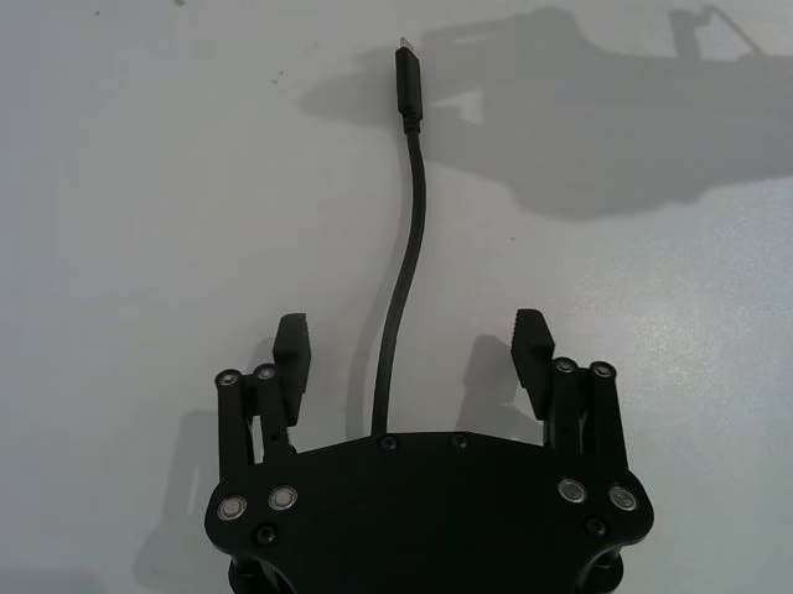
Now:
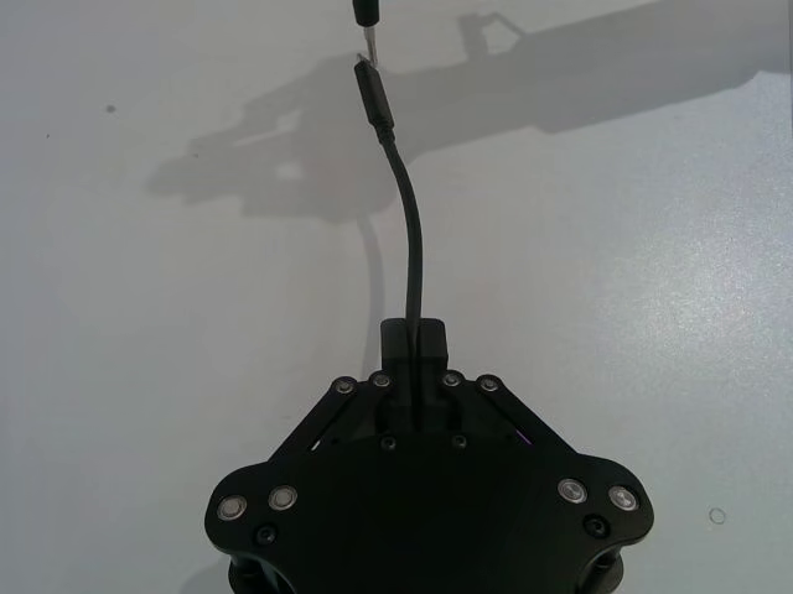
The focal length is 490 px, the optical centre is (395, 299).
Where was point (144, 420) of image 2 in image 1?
[177, 366]
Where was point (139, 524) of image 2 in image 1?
[155, 485]
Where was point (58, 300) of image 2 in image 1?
[95, 205]
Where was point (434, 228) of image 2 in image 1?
[538, 227]
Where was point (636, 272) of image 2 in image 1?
[749, 328]
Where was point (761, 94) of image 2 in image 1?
out of view
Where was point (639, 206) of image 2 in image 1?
[762, 256]
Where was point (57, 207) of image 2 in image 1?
[110, 99]
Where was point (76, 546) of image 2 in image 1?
[77, 495]
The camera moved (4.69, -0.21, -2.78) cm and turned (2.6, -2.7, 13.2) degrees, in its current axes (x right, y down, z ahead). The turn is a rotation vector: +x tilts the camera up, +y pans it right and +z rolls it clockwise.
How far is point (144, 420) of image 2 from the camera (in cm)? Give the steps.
Same point in image 1: (177, 366)
Lens distortion: small
With the camera's turn undone = (177, 366) rotated by (-2.6, 2.7, -13.2) degrees = (225, 432)
Disparity in x = 225 - 144 = 81 px
Pixels from centre = 225 - 395 = -170 px
Depth = (focal length * move right - pixels from centre * move ahead) / disparity = (490 * 4.69 - (-170) * (-2.78)) / 81 = (2298.1 - 472.6) / 81 = 1825.5 / 81 = 22.5 cm
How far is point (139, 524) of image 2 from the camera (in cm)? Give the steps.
Same point in image 1: (155, 485)
Lens distortion: small
With the camera's turn undone = (155, 485) rotated by (-2.6, 2.7, -13.2) degrees = (229, 555)
Disparity in x = 229 - 139 = 90 px
Pixels from centre = 229 - 395 = -166 px
Depth = (focal length * move right - pixels from centre * move ahead) / disparity = (490 * 4.69 - (-166) * (-2.78)) / 90 = (2298.1 - 461.48) / 90 = 1836.62 / 90 = 20.4 cm
